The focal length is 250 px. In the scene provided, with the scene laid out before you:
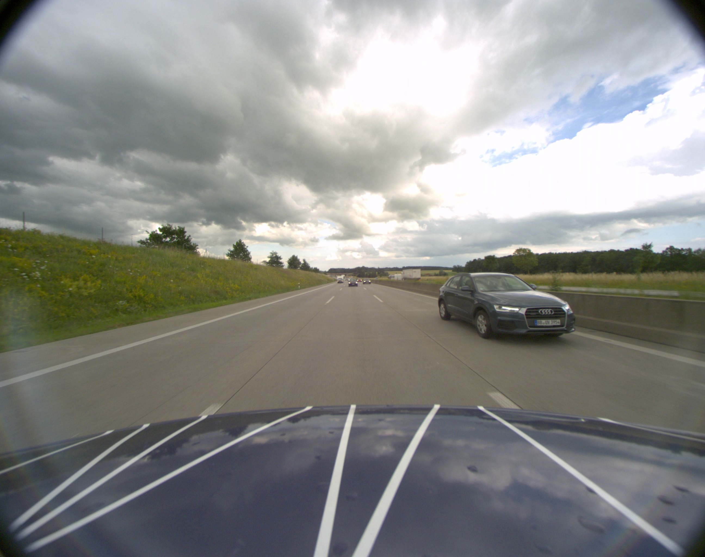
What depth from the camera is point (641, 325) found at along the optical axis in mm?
5341

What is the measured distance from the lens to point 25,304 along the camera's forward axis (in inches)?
390

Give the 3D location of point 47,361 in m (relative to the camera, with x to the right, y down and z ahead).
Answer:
(-6.98, 1.82, 5.64)

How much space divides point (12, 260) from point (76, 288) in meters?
3.50

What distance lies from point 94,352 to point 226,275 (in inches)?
1032

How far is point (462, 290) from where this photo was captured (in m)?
8.66

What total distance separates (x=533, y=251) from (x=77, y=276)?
2605 inches

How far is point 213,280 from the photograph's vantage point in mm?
25235

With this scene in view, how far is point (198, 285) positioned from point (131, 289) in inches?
266

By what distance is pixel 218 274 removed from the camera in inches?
1155

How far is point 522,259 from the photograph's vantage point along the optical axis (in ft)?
174

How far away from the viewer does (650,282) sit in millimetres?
24159

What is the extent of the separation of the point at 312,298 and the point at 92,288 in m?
12.8

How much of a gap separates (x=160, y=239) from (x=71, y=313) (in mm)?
29487

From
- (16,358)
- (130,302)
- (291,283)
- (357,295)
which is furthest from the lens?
(291,283)

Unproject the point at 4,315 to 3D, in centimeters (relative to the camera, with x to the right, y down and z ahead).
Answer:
(-1289, 127, 913)

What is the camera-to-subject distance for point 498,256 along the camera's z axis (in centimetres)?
6690

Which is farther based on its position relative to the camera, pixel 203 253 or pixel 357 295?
pixel 203 253

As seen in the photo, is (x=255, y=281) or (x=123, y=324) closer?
(x=123, y=324)

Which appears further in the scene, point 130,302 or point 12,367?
point 130,302

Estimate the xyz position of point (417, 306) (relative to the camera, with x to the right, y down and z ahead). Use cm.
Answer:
(304, 122, 1184)

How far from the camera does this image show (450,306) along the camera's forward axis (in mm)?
8608

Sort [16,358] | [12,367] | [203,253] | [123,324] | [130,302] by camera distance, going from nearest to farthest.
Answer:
[12,367]
[16,358]
[123,324]
[130,302]
[203,253]
